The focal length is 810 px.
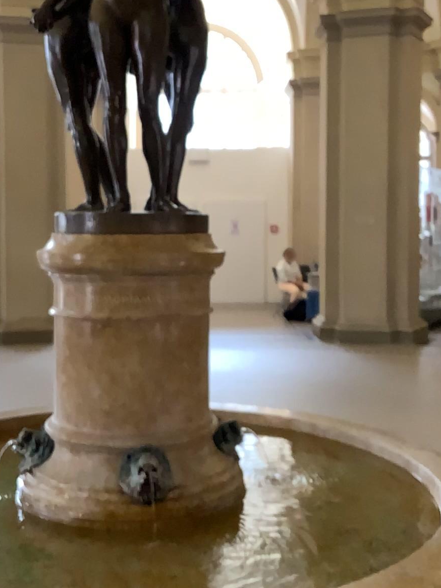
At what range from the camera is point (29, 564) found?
2.09m

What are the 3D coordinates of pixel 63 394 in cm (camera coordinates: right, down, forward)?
(-42, 27, 219)

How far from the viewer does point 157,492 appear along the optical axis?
2107 millimetres

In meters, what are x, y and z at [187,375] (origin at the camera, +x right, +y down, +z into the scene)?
(-0.09, 0.22, 2.21)

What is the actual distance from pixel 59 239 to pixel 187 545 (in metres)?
0.89

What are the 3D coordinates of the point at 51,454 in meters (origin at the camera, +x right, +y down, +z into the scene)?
(-0.46, 0.44, 2.23)

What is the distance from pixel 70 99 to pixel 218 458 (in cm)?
110

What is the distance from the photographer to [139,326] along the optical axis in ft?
6.98

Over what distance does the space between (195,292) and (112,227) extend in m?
0.28

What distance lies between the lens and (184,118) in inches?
91.5

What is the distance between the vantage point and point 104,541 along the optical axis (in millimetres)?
2168

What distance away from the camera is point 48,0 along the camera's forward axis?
6.96 feet

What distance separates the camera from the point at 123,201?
2223mm

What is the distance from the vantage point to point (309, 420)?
9.99 feet

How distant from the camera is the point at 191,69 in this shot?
231 cm
